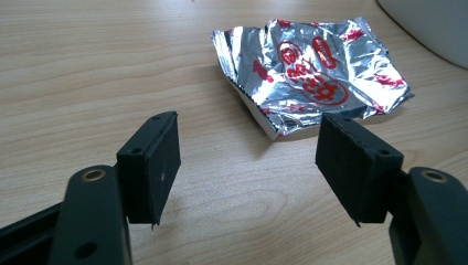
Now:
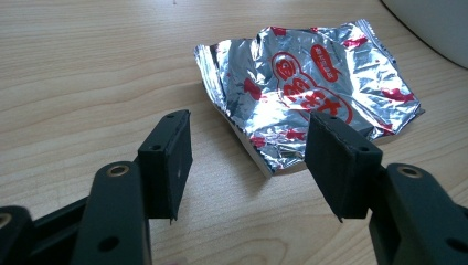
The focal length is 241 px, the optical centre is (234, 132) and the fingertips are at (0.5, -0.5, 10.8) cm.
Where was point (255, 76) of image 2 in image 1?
[263, 59]
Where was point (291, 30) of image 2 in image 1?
[295, 23]
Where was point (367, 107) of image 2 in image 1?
[361, 91]
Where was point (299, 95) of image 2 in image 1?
[301, 78]
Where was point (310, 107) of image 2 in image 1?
[311, 88]
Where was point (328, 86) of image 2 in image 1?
[327, 72]
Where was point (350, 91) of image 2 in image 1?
[347, 77]
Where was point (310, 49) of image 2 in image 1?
[312, 40]
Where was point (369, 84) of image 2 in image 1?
[364, 71]
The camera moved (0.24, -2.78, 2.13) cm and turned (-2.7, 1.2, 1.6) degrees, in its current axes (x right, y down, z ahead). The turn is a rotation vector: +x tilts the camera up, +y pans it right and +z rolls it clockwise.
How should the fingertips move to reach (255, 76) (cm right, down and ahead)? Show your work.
Same point in image 1: (263, 59)
Lens distortion: small
Without the rotation = (263, 59) rotated by (2.7, -1.2, -1.6) degrees = (256, 46)
Shift in y = 46 - 76 = -30 px
Pixels from centre = 46 - 132 = -86 px
Depth = (focal length · move down - pixels from centre · move ahead) / shift = (241 · (-2.78) - (-86) · 2.13) / (-30) = (-669.98 - (-183.18)) / (-30) = -486.8 / (-30) = 16.2 cm
Right of the camera = (x - centre x) · depth / focal length = (255 - 234) · 16.2 / 241 = 1.4 cm
Down from the camera = (y - centre y) · depth / focal length = (76 - 132) · 16.2 / 241 = -3.8 cm
Offset = (right, down, depth) - fingertips = (1.4, -3.8, 16.2) - (0.5, -0.5, 10.8) = (0.9, -3.3, 5.4) cm
If I closed now, would that point be between the fingertips? no
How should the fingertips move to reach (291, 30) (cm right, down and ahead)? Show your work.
Same point in image 1: (295, 23)
Lens distortion: small
Without the rotation = (295, 23) rotated by (2.7, -1.2, -1.6) degrees = (288, 8)
Shift in y = 8 - 30 = -22 px
Pixels from centre = 8 - 132 = -124 px
Depth = (focal length · move down - pixels from centre · move ahead) / shift = (241 · (-2.78) - (-124) · 2.13) / (-22) = (-669.98 - (-264.12)) / (-22) = -405.86 / (-22) = 18.4 cm
Right of the camera = (x - centre x) · depth / focal length = (291 - 234) · 18.4 / 241 = 4.4 cm
Down from the camera = (y - centre y) · depth / focal length = (30 - 132) · 18.4 / 241 = -7.8 cm
Offset = (right, down, depth) - fingertips = (4.4, -7.8, 18.4) - (0.5, -0.5, 10.8) = (3.9, -7.3, 7.6) cm
If I closed now, would that point be between the fingertips? no
